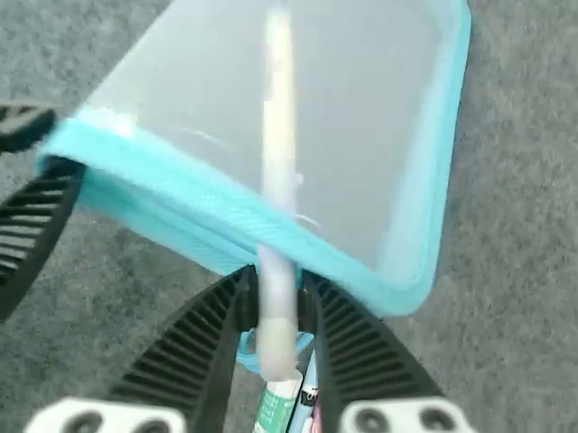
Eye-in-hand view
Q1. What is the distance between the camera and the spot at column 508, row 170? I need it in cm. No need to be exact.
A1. approx. 26 cm

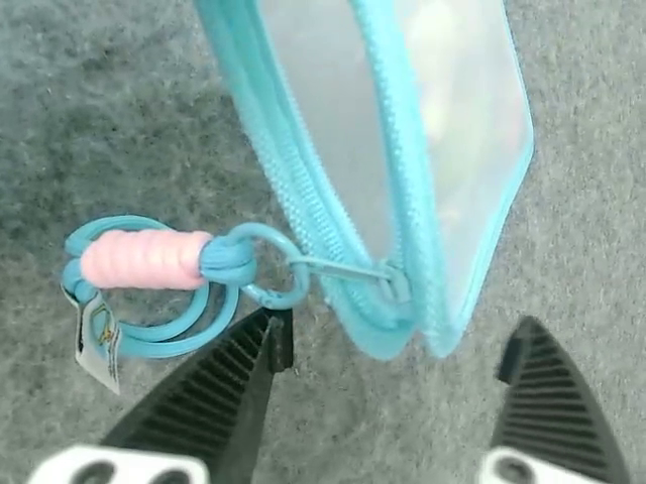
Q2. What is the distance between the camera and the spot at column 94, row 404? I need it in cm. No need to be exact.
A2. approx. 17 cm

